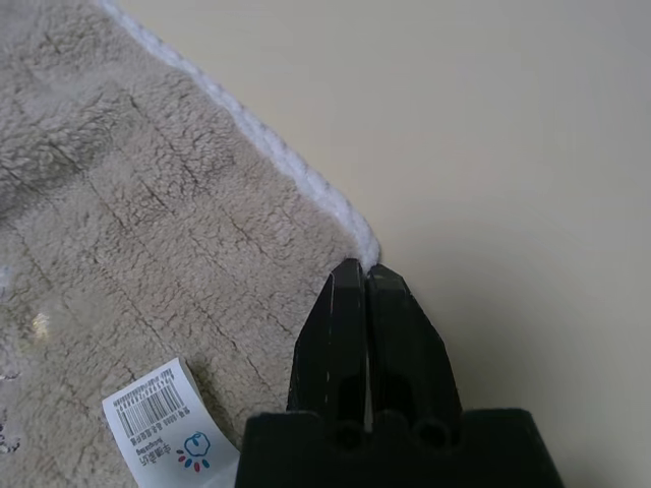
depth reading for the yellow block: not found
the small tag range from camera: 10.6 centimetres
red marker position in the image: red marker not visible
